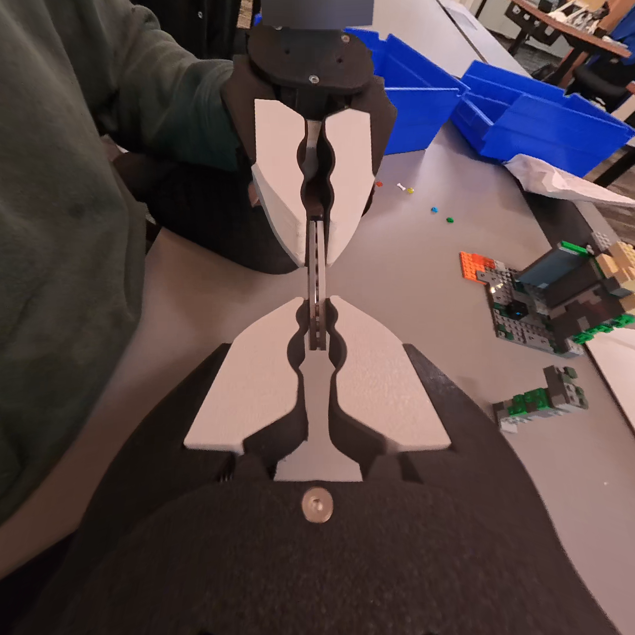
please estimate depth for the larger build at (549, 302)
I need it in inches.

13.6

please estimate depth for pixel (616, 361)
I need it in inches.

12.9

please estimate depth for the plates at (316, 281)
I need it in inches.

5.2

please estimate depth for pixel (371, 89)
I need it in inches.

6.2

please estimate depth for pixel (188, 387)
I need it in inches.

3.1

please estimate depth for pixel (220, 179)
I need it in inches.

12.3

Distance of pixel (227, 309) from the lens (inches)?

9.8

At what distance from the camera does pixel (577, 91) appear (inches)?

111.7

